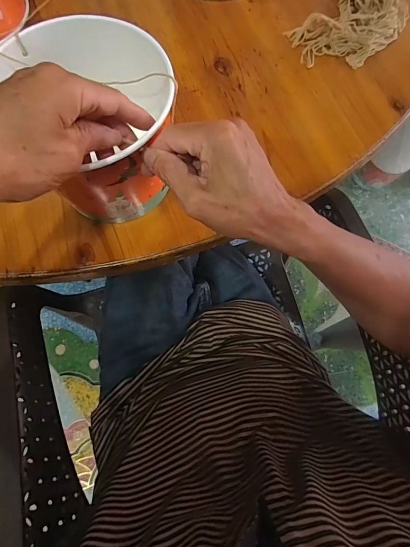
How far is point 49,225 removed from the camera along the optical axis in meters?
0.379

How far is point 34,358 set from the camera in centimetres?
47.0

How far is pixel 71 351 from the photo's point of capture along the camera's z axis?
1095mm

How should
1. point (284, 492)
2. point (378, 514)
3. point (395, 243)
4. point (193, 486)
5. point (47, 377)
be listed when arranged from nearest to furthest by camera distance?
point (378, 514), point (284, 492), point (193, 486), point (47, 377), point (395, 243)

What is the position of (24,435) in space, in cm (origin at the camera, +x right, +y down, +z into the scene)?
(-21.4, 19.0, 41.1)

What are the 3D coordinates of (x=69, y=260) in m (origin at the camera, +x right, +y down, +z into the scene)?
(-0.150, -0.015, 0.365)

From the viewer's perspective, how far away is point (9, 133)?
0.174 meters

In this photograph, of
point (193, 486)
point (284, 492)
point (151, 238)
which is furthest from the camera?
point (151, 238)

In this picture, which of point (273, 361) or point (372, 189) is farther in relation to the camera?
point (372, 189)

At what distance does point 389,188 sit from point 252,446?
1244 mm

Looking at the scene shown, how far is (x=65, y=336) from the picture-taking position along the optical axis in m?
1.099

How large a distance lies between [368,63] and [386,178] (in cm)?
82.8

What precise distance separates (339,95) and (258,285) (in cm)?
29.6

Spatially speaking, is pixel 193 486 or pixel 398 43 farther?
pixel 398 43

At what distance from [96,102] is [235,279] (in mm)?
347

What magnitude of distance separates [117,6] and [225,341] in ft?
1.701

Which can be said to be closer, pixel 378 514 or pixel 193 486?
pixel 378 514

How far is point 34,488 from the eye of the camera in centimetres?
39.3

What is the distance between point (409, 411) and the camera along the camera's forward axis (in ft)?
1.417

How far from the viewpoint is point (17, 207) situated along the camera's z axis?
1.279 feet

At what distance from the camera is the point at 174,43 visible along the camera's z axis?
451 mm

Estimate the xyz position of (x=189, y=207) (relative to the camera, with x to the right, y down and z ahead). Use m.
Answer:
(-0.011, -0.049, 0.238)

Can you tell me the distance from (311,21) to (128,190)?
1.129 ft
